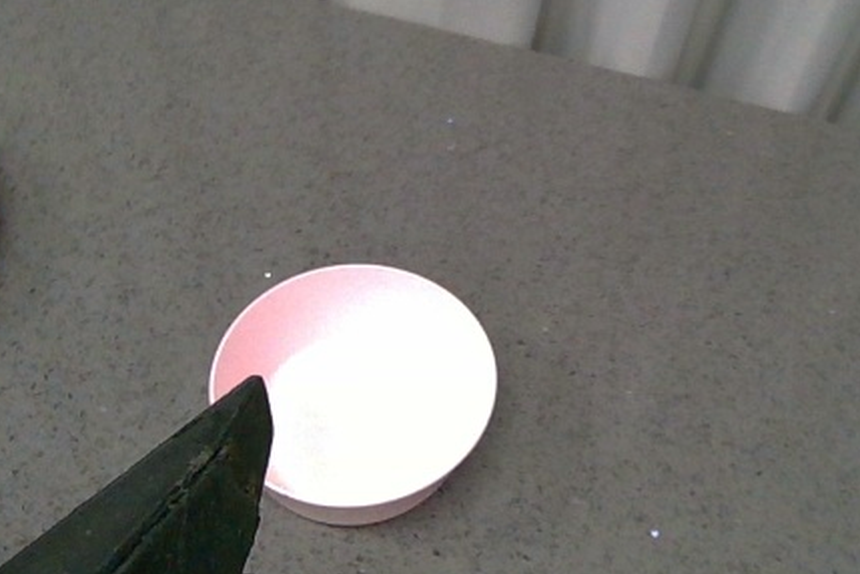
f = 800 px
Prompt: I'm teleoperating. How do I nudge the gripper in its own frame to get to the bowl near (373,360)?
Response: 82 mm left, then 193 mm down, then 236 mm forward

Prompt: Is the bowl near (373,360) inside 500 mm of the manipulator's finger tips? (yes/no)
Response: Yes

